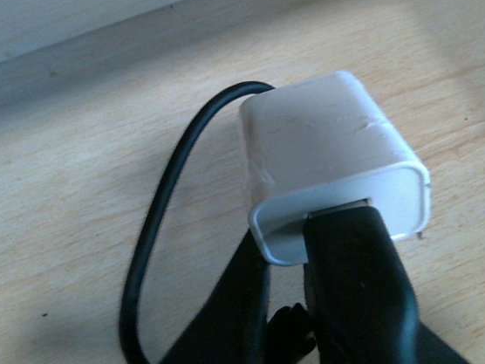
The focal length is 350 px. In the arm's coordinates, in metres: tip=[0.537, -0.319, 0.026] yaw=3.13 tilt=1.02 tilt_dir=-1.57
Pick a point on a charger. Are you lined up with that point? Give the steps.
Charger: pixel (324, 146)
Where the gripper would land, going straight down: (276, 232)
Gap right in the image ≈ 0.009 m
Gap up in the image ≈ 0.011 m
Image right, in the arm's axes = (cos(yaw), sin(yaw)) = (cos(3.13), sin(3.13)) = (-1.000, 0.012)
Image up, in the arm's axes = (-sin(yaw), cos(yaw)) = (-0.012, -1.000)
Move = gap right * image right + gap up * image up = 0.009 * (-1.000, 0.012) + 0.011 * (-0.012, -1.000) = (-0.009, -0.011) m
New position = tip + move = (0.537, -0.319) + (-0.009, -0.011) = (0.528, -0.330) m
Length of the move = sqrt((-0.009)^2 + (-0.011)^2) = 0.014 m
Lined up (within 0.02 m)? 0.014 < 0.02, so yes
